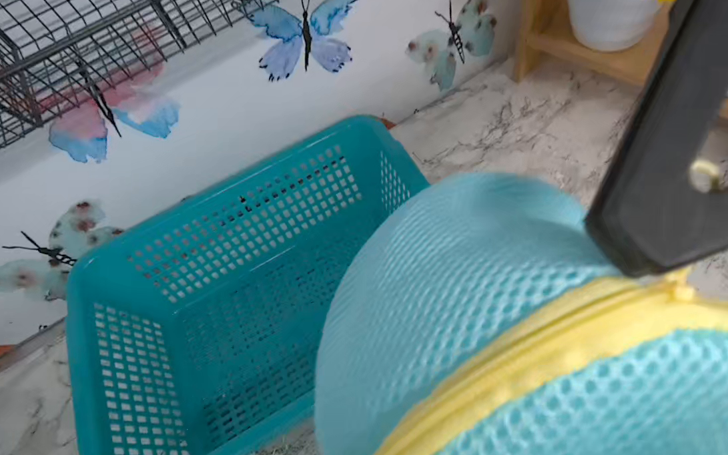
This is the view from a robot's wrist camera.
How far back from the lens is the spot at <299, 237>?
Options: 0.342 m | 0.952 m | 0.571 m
0.571 m
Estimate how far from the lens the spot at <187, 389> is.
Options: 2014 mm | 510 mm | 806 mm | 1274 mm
510 mm
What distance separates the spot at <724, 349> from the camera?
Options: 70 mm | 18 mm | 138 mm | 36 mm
70 mm
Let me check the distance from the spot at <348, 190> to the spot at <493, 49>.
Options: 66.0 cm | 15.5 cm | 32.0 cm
32.0 cm
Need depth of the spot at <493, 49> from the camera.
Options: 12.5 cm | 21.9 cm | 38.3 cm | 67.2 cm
67.2 cm
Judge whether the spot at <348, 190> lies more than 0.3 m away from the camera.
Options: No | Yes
Yes
